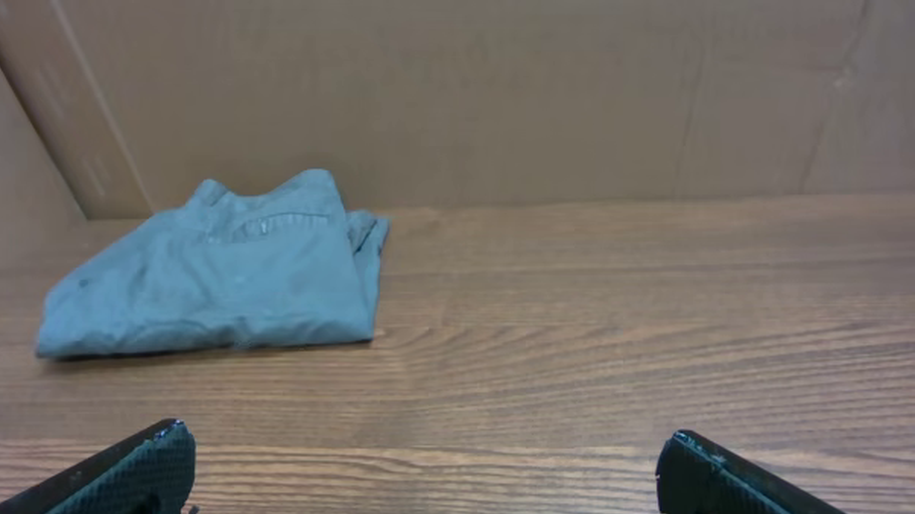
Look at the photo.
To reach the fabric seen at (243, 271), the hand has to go left.
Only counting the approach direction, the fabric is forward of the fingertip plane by 32 cm.
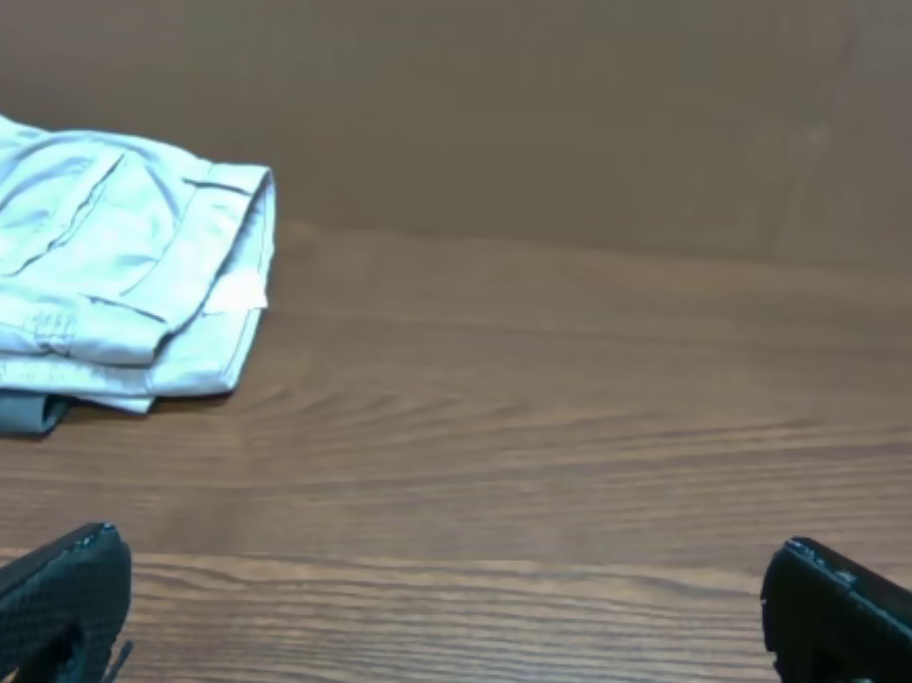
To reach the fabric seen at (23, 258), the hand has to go left.
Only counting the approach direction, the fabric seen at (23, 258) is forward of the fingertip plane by 29 cm.
